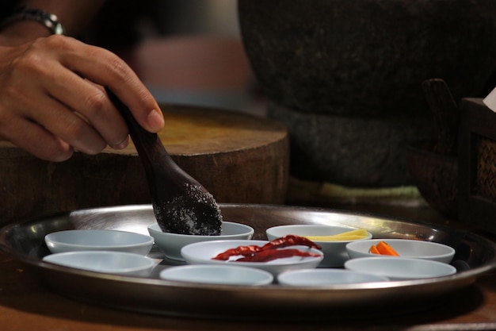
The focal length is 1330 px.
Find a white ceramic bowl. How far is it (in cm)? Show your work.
Pixel: (223, 245)
Endpoints: (181, 250), (318, 263)
Apparent size = √((318 - 181)² + (263 - 250)²) = 138 px
True size ≈ 9.3 cm
Depth = focal length × true size / apparent size = 1330 × 9.3 / 138 = 89.6 cm
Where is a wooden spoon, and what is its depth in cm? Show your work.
Pixel: (172, 185)
Endpoints: (107, 88), (205, 234)
Apparent size = √((205 - 107)² + (234 - 88)²) = 176 px
True size ≈ 13.0 cm
Depth = focal length × true size / apparent size = 1330 × 13.0 / 176 = 98.2 cm
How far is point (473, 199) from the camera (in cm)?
110.3
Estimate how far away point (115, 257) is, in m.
0.88
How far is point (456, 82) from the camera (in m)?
1.27
